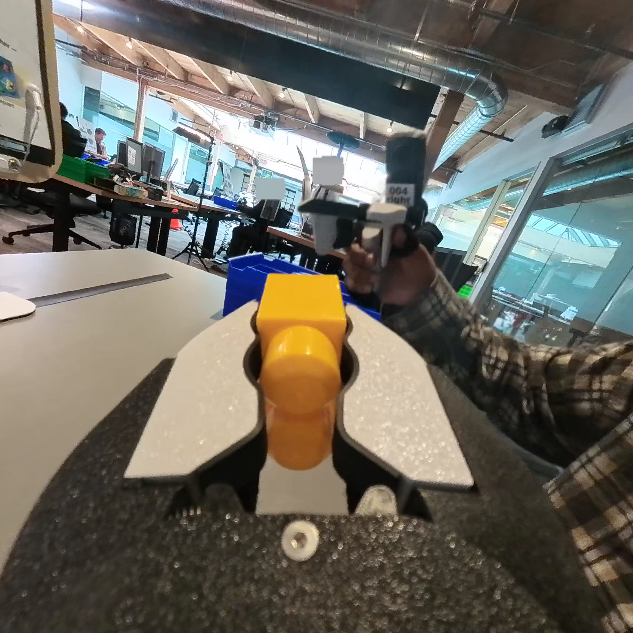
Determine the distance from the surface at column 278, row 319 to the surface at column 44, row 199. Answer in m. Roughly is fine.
~3.3 metres
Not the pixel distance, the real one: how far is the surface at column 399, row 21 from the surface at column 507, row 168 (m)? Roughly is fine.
~2.4 metres
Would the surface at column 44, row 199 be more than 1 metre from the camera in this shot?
yep
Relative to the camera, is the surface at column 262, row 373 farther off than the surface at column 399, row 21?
nope
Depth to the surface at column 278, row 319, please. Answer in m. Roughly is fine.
~0.1 metres
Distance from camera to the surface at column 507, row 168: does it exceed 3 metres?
yep
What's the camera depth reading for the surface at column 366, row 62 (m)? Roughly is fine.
~3.4 metres
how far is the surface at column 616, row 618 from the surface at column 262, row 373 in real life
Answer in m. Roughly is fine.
~0.4 metres
